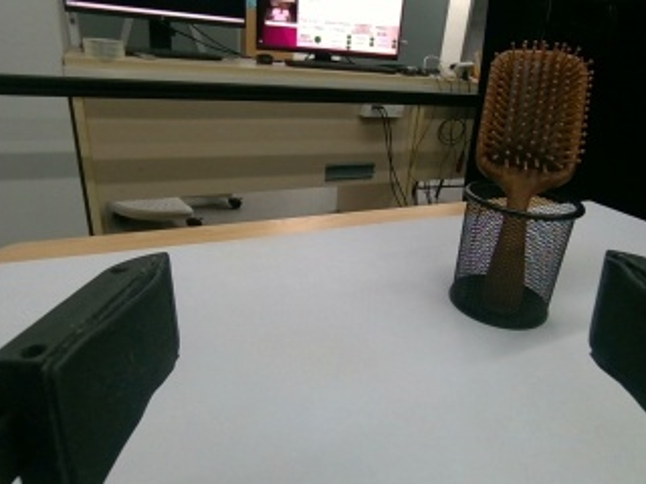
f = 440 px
(1) what is distance of the hairbrush seen at (529, 111) to the camera
(Unit: inches)
Solution: about 13.7 inches
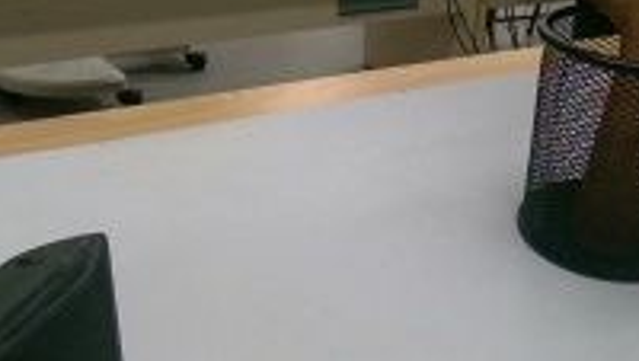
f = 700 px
(2) what is distance of the cup seen at (631, 170) to the camera
(Unit: inches)
Solution: about 10.5 inches
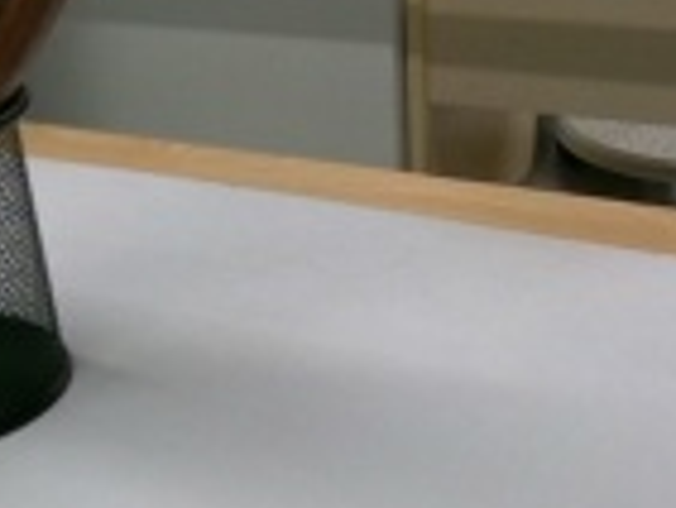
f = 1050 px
(3) what is distance of point (146, 318) to the camera
(Unit: inches)
Solution: about 15.6 inches
